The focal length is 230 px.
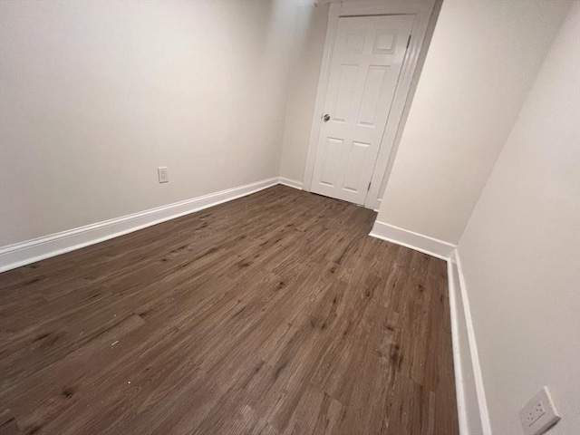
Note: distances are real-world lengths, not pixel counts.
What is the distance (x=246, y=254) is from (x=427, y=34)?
2.67 m

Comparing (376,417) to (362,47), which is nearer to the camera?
(376,417)

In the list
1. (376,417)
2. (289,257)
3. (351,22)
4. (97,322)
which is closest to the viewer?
(376,417)

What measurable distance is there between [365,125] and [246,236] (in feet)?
6.37

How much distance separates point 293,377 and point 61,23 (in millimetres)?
1994

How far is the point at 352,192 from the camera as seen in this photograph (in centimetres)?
301

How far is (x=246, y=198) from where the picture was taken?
8.96 feet

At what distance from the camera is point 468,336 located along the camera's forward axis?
43.2 inches

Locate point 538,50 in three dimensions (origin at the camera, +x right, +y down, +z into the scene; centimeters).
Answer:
(158, -106, 146)

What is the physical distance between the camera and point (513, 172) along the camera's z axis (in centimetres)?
133

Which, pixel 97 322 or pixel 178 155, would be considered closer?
pixel 97 322

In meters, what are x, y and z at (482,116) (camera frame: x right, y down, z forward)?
(1.40, -0.73, 1.67)

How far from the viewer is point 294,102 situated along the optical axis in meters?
3.05

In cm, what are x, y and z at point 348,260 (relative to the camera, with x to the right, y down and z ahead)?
(46, 34, 180)

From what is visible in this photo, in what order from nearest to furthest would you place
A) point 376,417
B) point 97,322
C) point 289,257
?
point 376,417, point 97,322, point 289,257

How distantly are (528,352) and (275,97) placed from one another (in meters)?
2.96

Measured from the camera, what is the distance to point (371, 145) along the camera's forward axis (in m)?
2.75

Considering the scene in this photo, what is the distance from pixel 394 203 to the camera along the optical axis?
2135mm

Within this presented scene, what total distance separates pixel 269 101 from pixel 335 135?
2.99 feet

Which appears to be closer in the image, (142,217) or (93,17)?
(93,17)

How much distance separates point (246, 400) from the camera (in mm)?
843

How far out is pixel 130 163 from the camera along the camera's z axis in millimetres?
1641

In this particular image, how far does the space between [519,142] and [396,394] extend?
5.19ft
